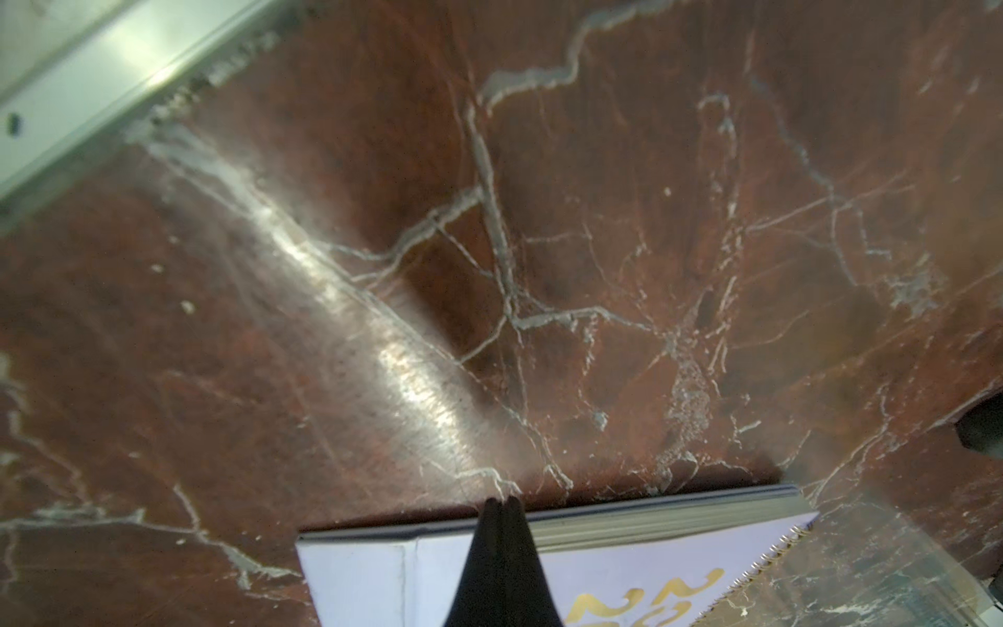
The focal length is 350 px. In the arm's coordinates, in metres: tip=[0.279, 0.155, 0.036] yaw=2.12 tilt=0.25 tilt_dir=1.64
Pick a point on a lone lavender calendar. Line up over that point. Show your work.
Lone lavender calendar: at (624, 558)
Spot straight below the gripper: (487, 447)
Error right in the image ≈ 0.049 m
Error up in the image ≈ -0.056 m
Image right, in the arm's axes = (cos(yaw), sin(yaw)) = (cos(2.12), sin(2.12)) = (-0.522, 0.853)
Image up, in the arm's axes = (-sin(yaw), cos(yaw)) = (-0.853, -0.522)
Move = error right * image right + error up * image up = 0.049 * (-0.522, 0.853) + (-0.056) * (-0.853, -0.522) = (0.022, 0.071) m
New position = tip + move = (0.279, 0.155) + (0.022, 0.071) = (0.301, 0.226) m
Length of the move = sqrt(0.022^2 + 0.071^2) = 0.074 m
Lined up before moving (within 0.02 m)? 0.074 >= 0.02, so no
